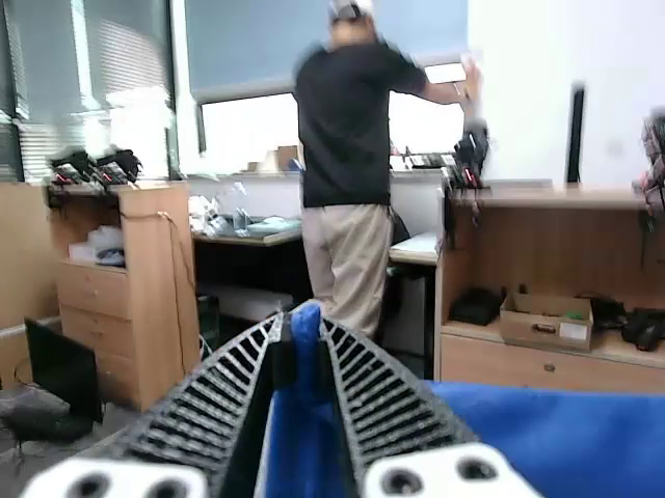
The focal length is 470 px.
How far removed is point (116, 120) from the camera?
225.5 centimetres

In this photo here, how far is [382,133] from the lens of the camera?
117.0 cm

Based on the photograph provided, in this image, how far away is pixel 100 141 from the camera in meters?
2.217

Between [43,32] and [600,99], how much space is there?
2197 millimetres

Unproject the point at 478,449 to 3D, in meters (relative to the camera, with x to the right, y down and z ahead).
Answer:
(0.025, 0.033, 0.076)

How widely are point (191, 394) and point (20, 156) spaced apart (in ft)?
7.761

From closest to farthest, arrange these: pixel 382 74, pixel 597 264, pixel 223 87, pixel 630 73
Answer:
pixel 597 264, pixel 382 74, pixel 630 73, pixel 223 87

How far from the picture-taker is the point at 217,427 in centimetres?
8.6

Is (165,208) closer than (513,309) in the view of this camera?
No

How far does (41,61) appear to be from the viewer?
207.9cm

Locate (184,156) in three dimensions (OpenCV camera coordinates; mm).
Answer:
(-674, -436, 2358)

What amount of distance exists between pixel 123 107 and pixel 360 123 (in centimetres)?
157.0

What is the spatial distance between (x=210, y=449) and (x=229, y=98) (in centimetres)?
225.9

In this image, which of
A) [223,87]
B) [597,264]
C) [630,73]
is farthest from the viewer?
[223,87]

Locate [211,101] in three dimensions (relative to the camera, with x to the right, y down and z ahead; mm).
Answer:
(-517, -680, 2259)

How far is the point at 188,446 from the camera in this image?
0.081 metres

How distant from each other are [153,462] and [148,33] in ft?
8.486

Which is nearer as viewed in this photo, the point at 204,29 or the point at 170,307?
the point at 170,307

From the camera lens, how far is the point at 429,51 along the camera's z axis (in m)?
1.628

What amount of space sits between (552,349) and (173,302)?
3.693ft

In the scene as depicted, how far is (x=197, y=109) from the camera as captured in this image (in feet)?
7.624

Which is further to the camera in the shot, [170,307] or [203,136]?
[203,136]

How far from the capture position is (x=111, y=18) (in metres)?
2.216
